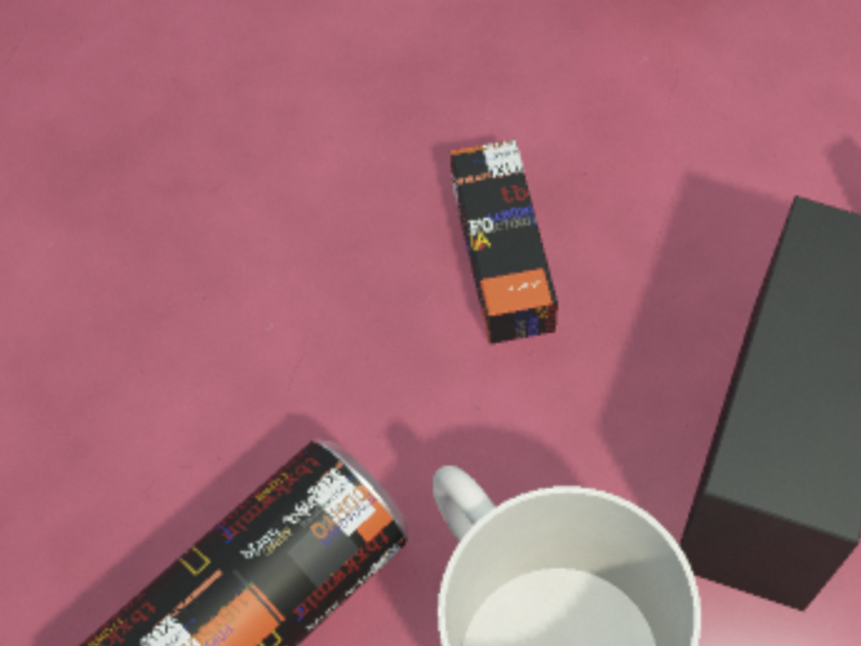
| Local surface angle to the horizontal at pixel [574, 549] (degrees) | 87 |
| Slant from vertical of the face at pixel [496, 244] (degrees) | 90 |
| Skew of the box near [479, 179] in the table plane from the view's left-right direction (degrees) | 79 |
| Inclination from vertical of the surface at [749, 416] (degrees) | 90 |
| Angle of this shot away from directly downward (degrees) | 27 |
